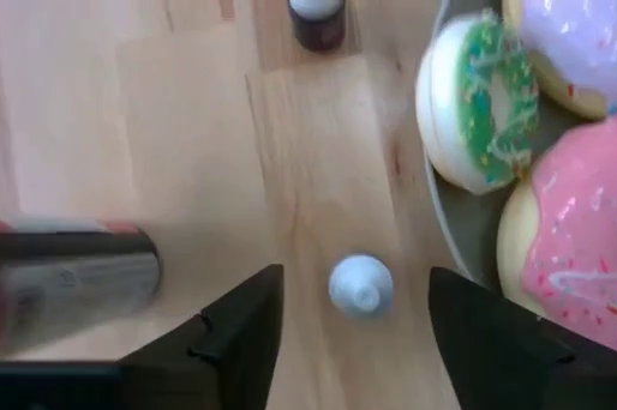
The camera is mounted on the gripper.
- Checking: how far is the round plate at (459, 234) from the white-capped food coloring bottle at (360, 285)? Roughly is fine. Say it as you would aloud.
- four centimetres
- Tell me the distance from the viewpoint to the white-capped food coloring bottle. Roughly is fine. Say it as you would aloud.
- nine centimetres
